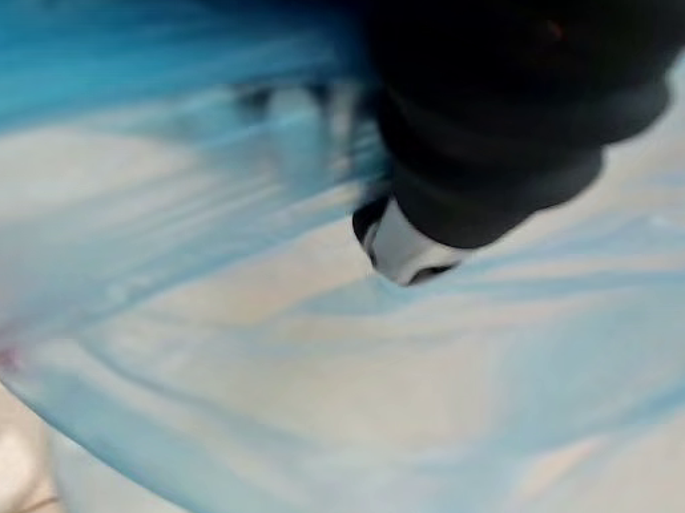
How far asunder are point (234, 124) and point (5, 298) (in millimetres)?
127

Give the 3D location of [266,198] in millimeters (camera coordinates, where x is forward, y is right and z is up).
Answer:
(100, -19, 14)

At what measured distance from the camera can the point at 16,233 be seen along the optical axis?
0.14 m

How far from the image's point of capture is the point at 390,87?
3.16 inches

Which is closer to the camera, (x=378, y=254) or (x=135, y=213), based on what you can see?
(x=378, y=254)

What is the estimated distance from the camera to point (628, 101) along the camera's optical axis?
2.43 inches

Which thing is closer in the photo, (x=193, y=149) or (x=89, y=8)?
(x=89, y=8)

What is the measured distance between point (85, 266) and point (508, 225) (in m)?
0.16

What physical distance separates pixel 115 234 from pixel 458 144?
0.436ft

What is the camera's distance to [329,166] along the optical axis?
143mm

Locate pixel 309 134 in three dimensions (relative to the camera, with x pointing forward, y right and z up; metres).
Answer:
(0.125, -0.010, 0.038)

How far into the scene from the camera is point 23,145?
107mm

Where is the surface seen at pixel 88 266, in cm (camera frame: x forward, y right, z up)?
(16.4, -10.3, -0.4)

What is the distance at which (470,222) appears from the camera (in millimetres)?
76

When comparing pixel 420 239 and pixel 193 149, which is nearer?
pixel 420 239

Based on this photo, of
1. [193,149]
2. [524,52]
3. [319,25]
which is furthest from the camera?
[193,149]

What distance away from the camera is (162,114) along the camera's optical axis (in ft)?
0.36

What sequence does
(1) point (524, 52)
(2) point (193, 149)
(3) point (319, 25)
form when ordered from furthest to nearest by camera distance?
(2) point (193, 149) > (3) point (319, 25) > (1) point (524, 52)

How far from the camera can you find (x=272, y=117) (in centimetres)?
11.5

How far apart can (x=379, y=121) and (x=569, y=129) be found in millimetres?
42

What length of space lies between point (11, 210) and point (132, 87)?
64 mm

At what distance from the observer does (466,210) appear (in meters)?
0.08
